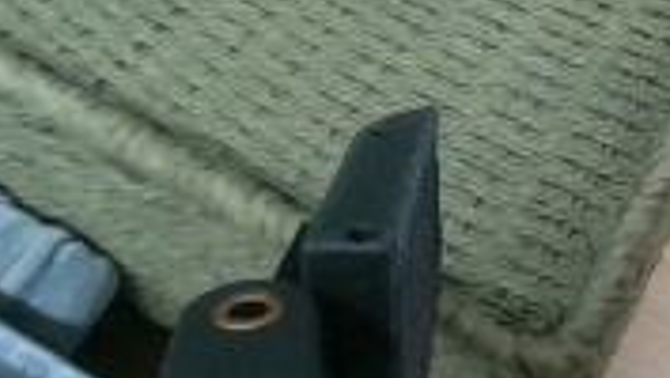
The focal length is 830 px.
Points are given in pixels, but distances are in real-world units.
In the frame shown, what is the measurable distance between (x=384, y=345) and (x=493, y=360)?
0.021m

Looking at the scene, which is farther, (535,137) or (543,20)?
(543,20)

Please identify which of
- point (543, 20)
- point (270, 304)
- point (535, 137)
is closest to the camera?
point (270, 304)

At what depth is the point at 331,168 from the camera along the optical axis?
0.262 m

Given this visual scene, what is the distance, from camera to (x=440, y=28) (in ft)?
0.948

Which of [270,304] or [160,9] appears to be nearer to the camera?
[270,304]

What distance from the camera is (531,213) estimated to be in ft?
0.805

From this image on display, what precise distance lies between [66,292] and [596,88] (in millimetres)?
171

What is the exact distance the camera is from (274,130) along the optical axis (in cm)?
27.4

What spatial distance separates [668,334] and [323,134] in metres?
0.123

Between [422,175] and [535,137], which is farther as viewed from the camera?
[535,137]

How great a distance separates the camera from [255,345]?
0.069m

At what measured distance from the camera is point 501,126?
263 millimetres

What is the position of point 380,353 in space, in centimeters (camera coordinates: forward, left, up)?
(7.8, -0.4, -1.5)

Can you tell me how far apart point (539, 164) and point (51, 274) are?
0.141 m

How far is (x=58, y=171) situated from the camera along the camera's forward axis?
0.587 feet

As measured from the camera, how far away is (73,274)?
0.196 metres

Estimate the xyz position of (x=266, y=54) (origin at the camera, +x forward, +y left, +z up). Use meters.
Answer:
(0.291, 0.022, 0.047)

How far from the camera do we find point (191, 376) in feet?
0.217

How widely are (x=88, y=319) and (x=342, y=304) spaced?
0.135m

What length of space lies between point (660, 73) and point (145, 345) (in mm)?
182

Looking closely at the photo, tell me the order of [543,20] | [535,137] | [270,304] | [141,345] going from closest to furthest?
[270,304] < [141,345] < [535,137] < [543,20]

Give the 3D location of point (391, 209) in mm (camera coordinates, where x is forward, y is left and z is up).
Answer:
(81, -6, -2)
